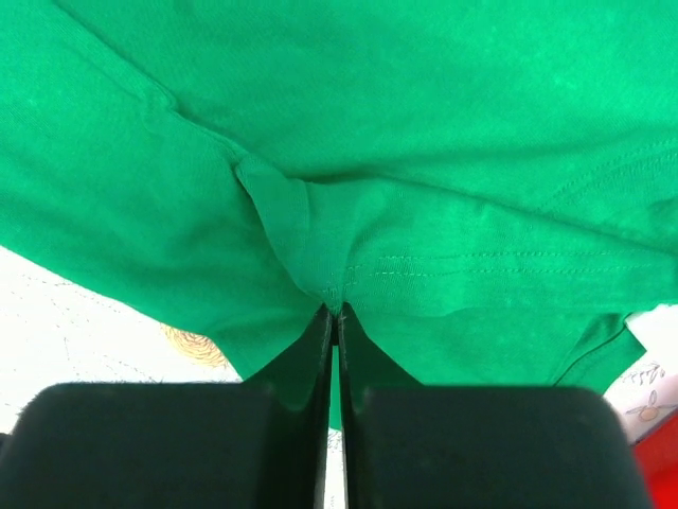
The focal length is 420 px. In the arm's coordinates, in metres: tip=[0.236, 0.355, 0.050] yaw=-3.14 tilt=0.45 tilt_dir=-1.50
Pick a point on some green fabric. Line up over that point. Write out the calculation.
Green fabric: at (456, 169)
Going straight down, the gripper lands at: (338, 286)
Gap right in the image ≈ 0.043 m
Gap up in the image ≈ 0.046 m
Image right, in the arm's axes = (cos(yaw), sin(yaw)) = (cos(-3.14), sin(-3.14)) = (-1.000, -0.002)
Image up, in the arm's axes = (-sin(yaw), cos(yaw)) = (0.002, -1.000)
Move = gap right · image right + gap up · image up = 0.043 · (-1.000, -0.002) + 0.046 · (0.002, -1.000) = (-0.043, -0.046) m
Goal = tip + move = (0.236, 0.355) + (-0.043, -0.046) = (0.193, 0.309) m
Length of the move = √((-0.043)² + (-0.046)²) = 0.063 m
Already lined up (within 0.02 m)? 0.063 ≥ 0.02, so no
